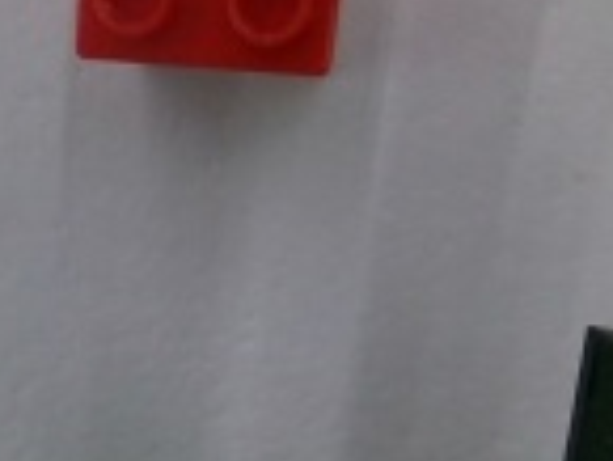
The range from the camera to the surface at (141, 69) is 15.1 cm.
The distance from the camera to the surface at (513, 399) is 15.9 cm.
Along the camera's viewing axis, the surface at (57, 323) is 15.8 cm out.
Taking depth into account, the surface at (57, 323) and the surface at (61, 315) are 0.2 cm apart.
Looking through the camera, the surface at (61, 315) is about 15.7 cm away.
